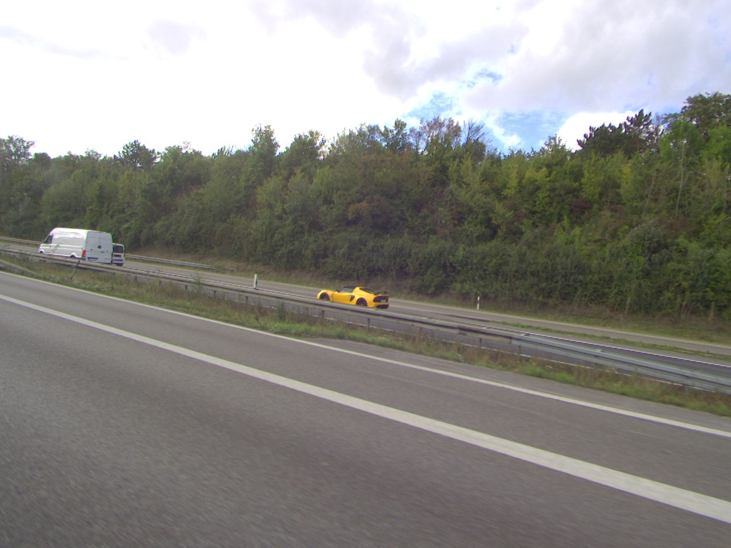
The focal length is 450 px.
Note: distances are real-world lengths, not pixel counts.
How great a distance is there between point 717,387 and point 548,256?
27199mm

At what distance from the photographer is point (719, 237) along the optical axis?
33523 millimetres

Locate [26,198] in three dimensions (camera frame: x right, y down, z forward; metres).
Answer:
(-49.79, -10.64, 67.86)

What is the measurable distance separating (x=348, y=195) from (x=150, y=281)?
28.3m

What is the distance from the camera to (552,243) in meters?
37.8

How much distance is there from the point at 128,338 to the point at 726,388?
1260 cm

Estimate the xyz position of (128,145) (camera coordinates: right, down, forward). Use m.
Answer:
(-41.26, -21.53, 80.13)

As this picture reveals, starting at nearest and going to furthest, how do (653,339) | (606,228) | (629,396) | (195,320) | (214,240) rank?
(629,396) → (195,320) → (653,339) → (606,228) → (214,240)

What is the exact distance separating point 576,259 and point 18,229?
73.3 meters

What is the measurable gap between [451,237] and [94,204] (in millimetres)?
48788

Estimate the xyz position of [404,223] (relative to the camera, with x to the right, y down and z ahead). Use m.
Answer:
(3.94, -4.89, 45.17)

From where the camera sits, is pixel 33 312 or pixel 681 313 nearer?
pixel 33 312

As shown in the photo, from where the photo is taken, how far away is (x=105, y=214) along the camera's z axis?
57.4m

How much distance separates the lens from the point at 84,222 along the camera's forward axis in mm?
61653

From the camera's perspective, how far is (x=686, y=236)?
34.4 metres

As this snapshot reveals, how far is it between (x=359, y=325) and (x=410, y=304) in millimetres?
15586

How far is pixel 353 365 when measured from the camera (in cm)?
844

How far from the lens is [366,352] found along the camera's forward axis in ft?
34.4

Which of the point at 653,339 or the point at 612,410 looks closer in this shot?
the point at 612,410

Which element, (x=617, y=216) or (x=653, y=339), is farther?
(x=617, y=216)

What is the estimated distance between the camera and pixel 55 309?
1061 cm

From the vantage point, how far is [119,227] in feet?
189

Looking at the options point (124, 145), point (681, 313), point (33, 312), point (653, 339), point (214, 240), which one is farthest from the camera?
point (124, 145)
